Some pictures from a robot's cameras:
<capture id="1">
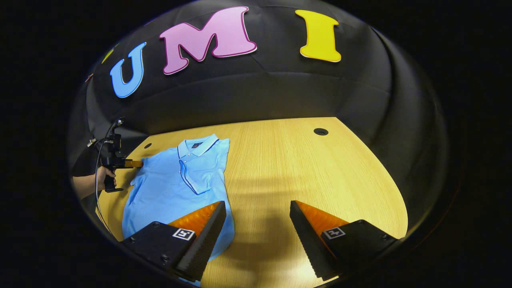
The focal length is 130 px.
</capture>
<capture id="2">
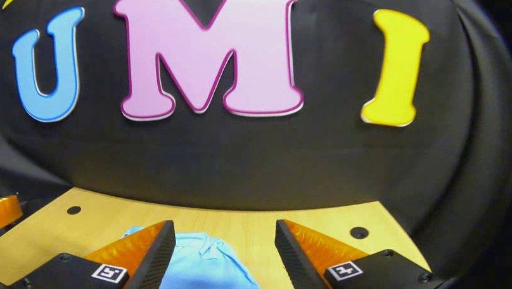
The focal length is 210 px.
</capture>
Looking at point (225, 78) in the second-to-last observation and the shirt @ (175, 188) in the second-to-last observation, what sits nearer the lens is the shirt @ (175, 188) in the second-to-last observation.
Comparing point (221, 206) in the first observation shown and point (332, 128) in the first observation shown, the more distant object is point (332, 128) in the first observation shown.
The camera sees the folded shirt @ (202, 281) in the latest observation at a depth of 12in.
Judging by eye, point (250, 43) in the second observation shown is 12in from the camera.
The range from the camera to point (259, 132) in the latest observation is 16in.
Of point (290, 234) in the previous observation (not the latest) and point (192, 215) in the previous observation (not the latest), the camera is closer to point (192, 215) in the previous observation (not the latest).
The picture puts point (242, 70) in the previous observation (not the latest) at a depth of 15in.
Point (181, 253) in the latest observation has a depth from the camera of 15in.
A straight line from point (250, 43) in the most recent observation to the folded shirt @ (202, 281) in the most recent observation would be 20in long.
